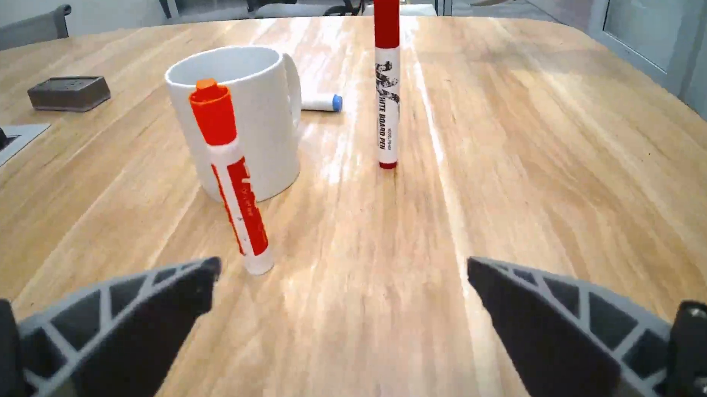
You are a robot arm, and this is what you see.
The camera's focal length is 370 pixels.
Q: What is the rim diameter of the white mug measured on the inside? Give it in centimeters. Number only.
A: 7.6
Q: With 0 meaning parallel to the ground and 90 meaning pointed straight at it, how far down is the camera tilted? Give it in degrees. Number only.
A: 40
